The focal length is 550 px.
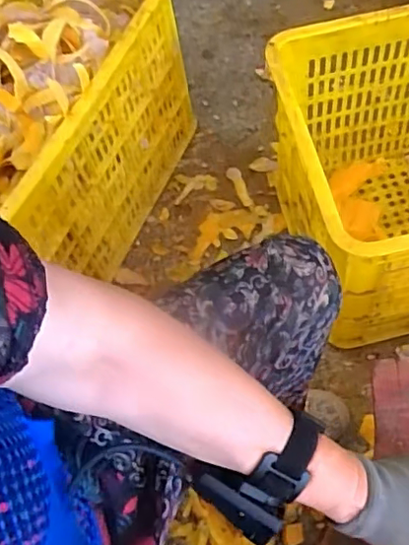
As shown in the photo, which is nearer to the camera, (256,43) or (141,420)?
(141,420)

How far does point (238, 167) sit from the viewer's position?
3.118 feet

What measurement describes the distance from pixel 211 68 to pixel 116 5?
267 mm

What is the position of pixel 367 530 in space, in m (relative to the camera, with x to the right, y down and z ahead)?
(0.110, 0.175, 0.349)

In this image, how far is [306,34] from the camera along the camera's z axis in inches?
27.85

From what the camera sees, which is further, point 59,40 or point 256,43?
point 256,43

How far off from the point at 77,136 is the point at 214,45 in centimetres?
48.2

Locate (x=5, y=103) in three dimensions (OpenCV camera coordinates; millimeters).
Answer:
(-231, -199, 730)

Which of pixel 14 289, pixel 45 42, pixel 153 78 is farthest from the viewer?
pixel 153 78

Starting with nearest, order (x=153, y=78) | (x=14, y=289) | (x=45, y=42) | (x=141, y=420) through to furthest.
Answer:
1. (x=14, y=289)
2. (x=141, y=420)
3. (x=45, y=42)
4. (x=153, y=78)

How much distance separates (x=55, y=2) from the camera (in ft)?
2.538

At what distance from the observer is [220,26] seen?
3.542 feet

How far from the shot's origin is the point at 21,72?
732 mm

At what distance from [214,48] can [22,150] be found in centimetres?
49.5

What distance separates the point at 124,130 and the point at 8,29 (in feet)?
0.569

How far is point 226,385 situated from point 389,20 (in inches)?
22.95

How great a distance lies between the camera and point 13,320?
0.851ft

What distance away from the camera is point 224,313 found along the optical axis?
418 mm

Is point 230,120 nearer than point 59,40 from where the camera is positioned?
No

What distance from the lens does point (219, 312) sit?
0.418 metres

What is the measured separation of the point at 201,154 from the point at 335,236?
0.444 meters

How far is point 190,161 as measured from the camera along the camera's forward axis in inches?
38.21

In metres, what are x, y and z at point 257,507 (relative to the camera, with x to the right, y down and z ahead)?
(0.039, 0.166, 0.378)
